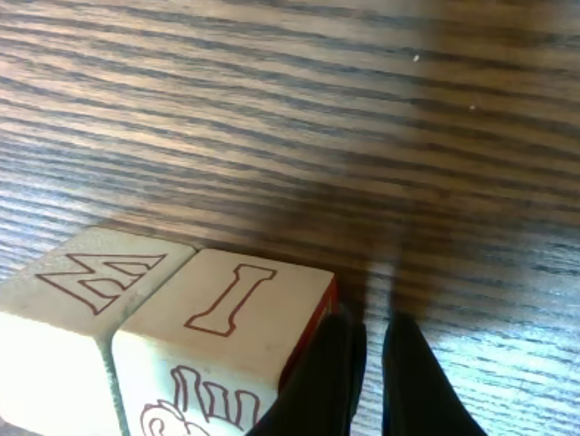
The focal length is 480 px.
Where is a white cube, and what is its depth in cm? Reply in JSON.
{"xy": [209, 342], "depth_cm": 7.9}
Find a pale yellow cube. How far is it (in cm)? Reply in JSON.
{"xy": [46, 318], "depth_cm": 8.3}
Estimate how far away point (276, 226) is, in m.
0.10
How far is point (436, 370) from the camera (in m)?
0.07
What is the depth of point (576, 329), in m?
0.09
